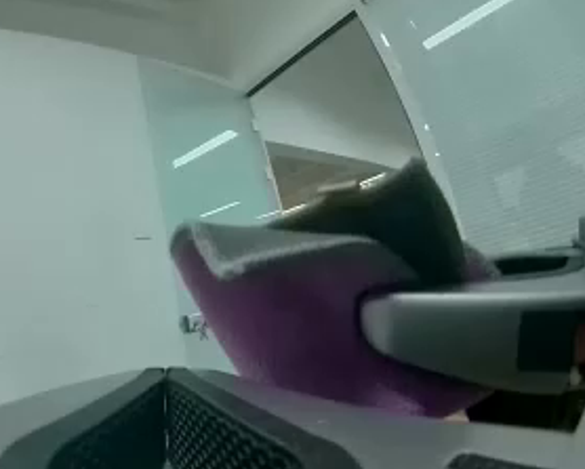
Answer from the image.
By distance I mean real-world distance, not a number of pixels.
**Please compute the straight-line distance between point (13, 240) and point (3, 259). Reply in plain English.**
approx 8.4 cm

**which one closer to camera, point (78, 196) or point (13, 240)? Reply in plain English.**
Point (13, 240) is nearer the lens.

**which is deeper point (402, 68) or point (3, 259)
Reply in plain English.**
Point (402, 68) sits farther back.

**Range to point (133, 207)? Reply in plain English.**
About 126.2 cm.

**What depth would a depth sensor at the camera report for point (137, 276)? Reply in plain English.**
Close to 122.2 cm.

